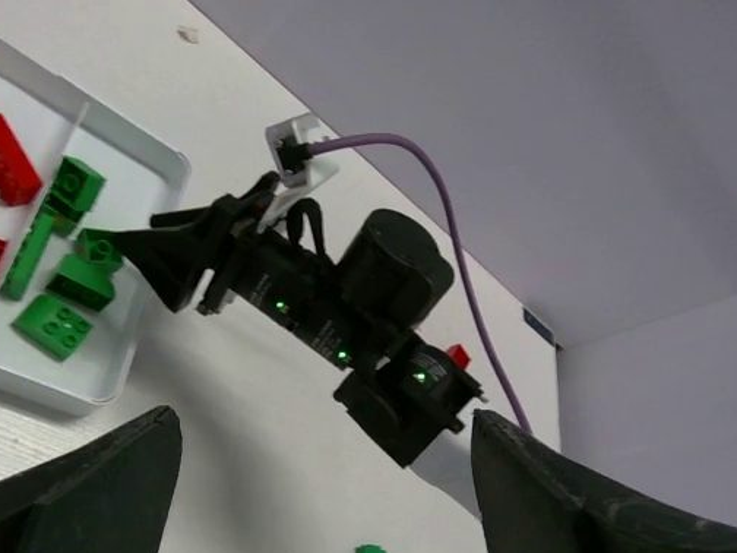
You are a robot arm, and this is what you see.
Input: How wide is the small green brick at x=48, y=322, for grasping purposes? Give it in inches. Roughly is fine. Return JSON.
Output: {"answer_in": 2}
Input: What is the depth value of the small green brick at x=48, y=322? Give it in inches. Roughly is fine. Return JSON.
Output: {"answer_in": 17}
